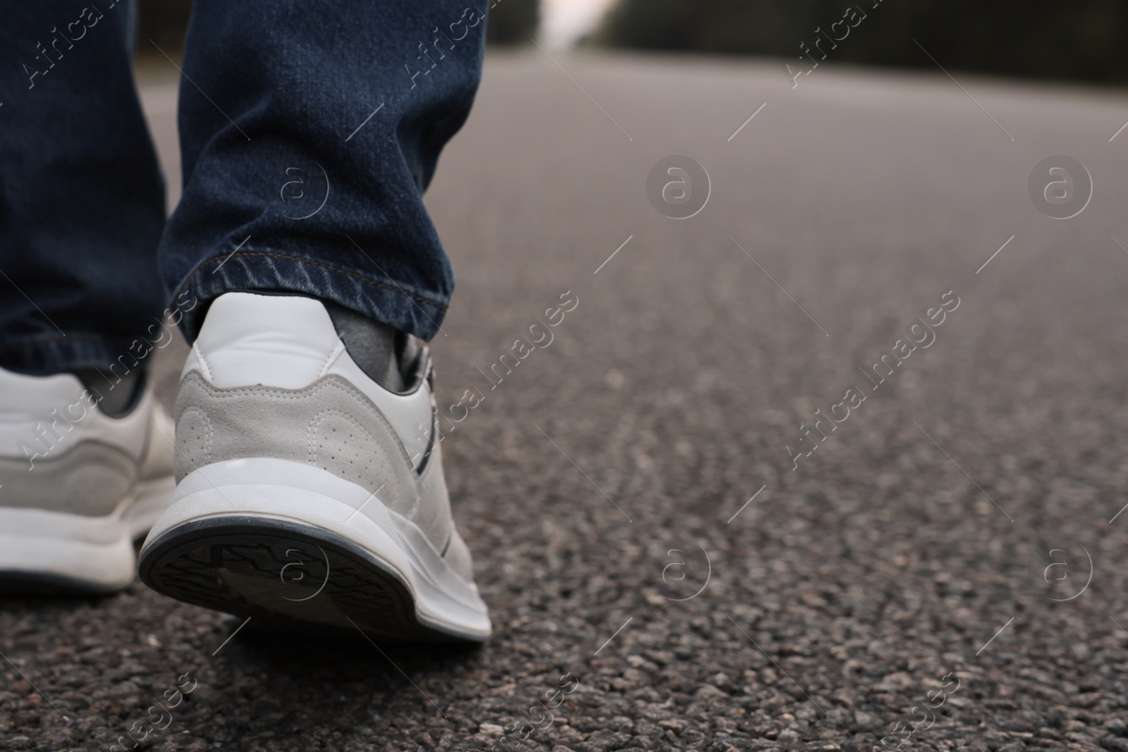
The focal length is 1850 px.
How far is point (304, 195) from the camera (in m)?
0.625
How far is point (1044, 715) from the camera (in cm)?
66.9
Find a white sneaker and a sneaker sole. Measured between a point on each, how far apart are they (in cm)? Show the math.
White sneaker: at (309, 487), depth ≈ 60.4 cm
Sneaker sole: at (306, 556), depth ≈ 59.8 cm
Gap across the image ≈ 2.2 cm
Depth gap = 60.4 - 59.8 = 0.6 cm
Straight-line distance = √(gap across the image² + depth gap²) = √(2.2² + 0.6²) = 2.3 cm
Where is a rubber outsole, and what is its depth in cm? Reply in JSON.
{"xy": [285, 578], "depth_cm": 61.1}
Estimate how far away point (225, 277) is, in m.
0.628
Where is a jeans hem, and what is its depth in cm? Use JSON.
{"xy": [311, 284], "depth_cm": 62.5}
